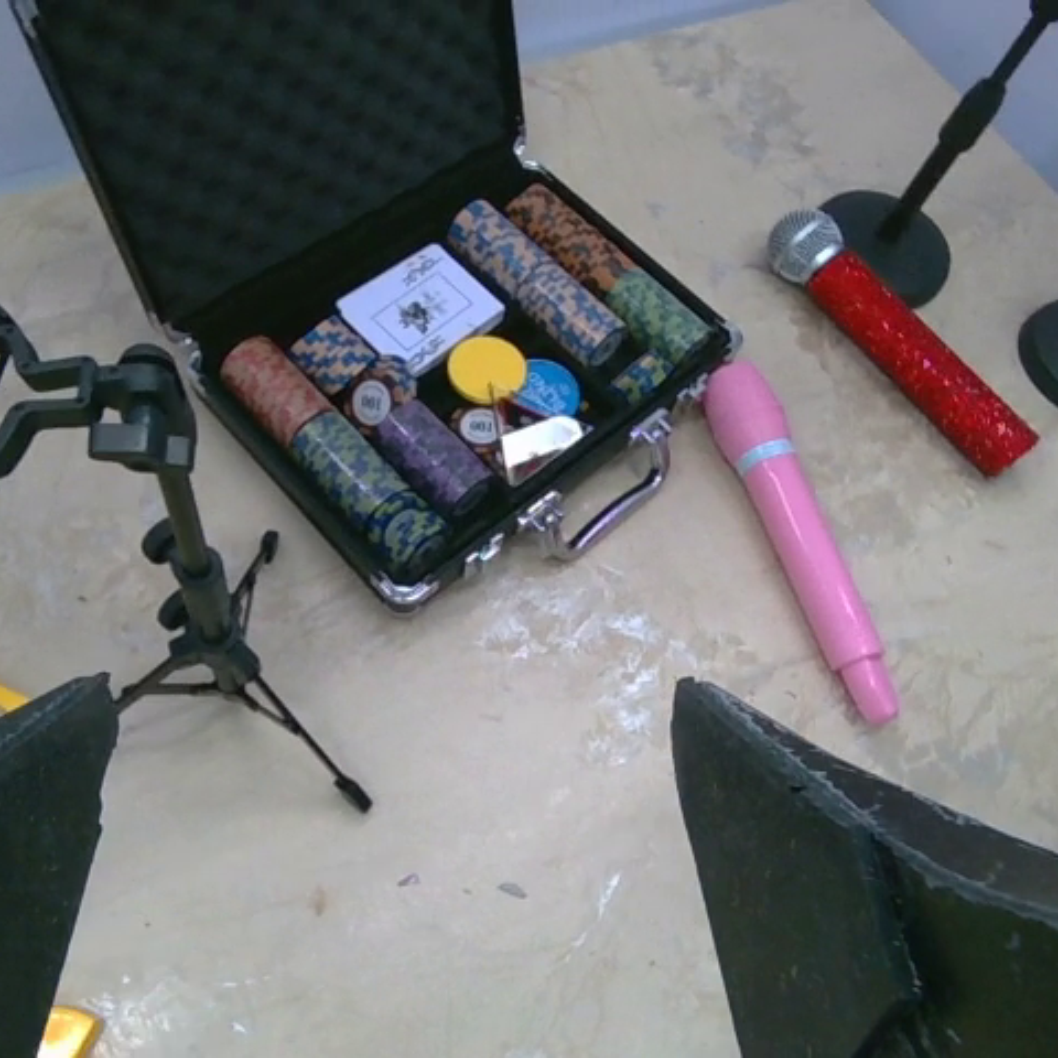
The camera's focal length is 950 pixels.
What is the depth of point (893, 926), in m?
0.08
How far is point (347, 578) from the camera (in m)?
0.55
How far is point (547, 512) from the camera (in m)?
0.55
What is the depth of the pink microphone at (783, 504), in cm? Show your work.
True size ≈ 23.3 cm
Edge pixels: (725, 366), (875, 724)
Apparent size = √((875 - 725)² + (724 - 366)²) = 388 px
Distance = focal length × true size / apparent size = 950 × 23.3 / 388 = 57.0 cm
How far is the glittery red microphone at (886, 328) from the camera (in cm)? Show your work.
True size ≈ 22.4 cm
Edge pixels: (780, 223), (1017, 459)
Apparent size = √((1017 - 780)² + (459 - 223)²) = 334 px
Distance = focal length × true size / apparent size = 950 × 22.4 / 334 = 63.7 cm
